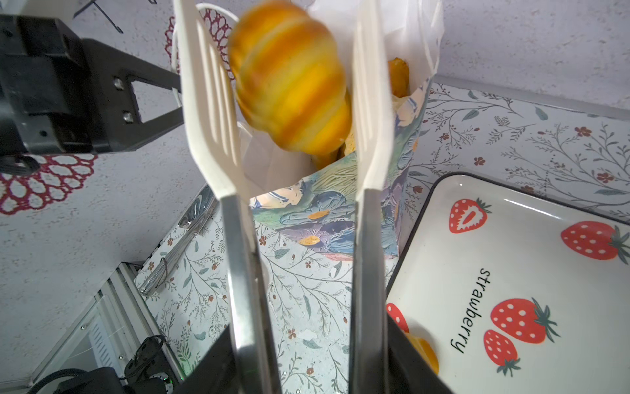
The strawberry tray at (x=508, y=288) lies ahead of the gripper tips, along the gripper axis, by 5.6 in.
From the hand's current position, the strawberry tray is to the right.
